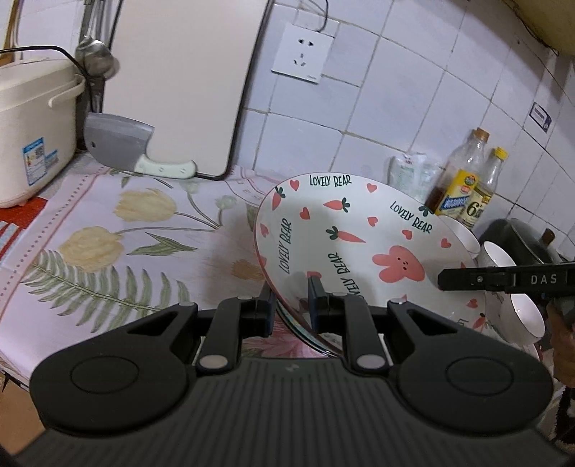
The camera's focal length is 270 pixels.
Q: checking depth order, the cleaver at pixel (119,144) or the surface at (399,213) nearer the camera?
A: The surface at (399,213) is the nearer one.
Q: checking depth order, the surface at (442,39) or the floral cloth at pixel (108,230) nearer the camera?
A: The floral cloth at pixel (108,230) is the nearer one.
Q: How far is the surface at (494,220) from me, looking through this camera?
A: About 647 millimeters from the camera.
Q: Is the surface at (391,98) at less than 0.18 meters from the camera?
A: no
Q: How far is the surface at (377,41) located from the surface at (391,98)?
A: Just about 116 millimeters.
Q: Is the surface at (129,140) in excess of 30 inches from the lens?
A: no
